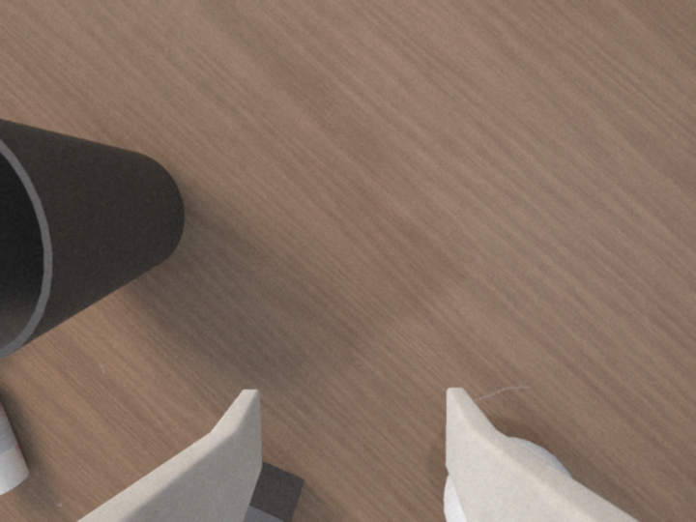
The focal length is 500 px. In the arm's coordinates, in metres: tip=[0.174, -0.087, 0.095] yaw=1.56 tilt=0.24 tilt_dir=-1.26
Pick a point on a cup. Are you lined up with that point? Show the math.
Cup: at (82, 224)
Where the gripper would land: (404, 309)
Error right in the image ≈ -0.102 m
Error up in the image ≈ 0.049 m
Image right, in the arm's axes = (cos(yaw), sin(yaw)) = (cos(1.56), sin(1.56)) = (0.011, 1.000)
Image up, in the arm's axes = (-sin(yaw), cos(yaw)) = (-1.000, 0.011)
Move = error right · image right + error up · image up = -0.102 · (0.011, 1.000) + 0.049 · (-1.000, 0.011) = (-0.050, -0.101) m
Target = tip + move = (0.174, -0.087) + (-0.050, -0.101) = (0.124, -0.188) m
Length of the move = √((-0.050)² + (-0.101)²) = 0.113 m
Lined up (within 0.02 m)? 0.113 ≥ 0.02, so no
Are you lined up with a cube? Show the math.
Cube: at (274, 496)
Where the gripper would land: (404, 309)
Error right in the image ≈ -0.061 m
Error up in the image ≈ -0.095 m
Image right, in the arm's axes = (cos(yaw), sin(yaw)) = (cos(1.56), sin(1.56)) = (0.011, 1.000)
Image up, in the arm's axes = (-sin(yaw), cos(yaw)) = (-1.000, 0.011)
Move = error right · image right + error up · image up = -0.061 · (0.011, 1.000) + (-0.095) · (-1.000, 0.011) = (0.094, -0.062) m
Target = tip + move = (0.174, -0.087) + (0.094, -0.062) = (0.268, -0.149) m
Length of the move = √(0.094² + (-0.062)²) = 0.113 m
Lined up (within 0.02 m)? 0.113 ≥ 0.02, so no
